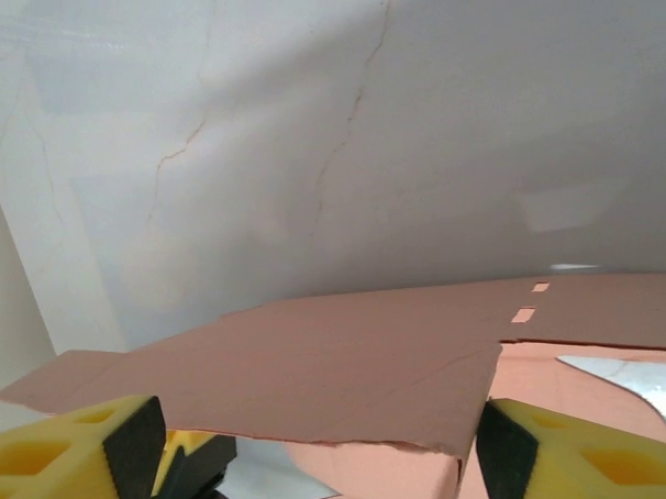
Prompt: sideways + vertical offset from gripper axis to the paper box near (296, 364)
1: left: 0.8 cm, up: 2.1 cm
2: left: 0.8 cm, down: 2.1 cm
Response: 2

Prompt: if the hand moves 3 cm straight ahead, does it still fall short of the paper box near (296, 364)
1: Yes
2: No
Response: 1

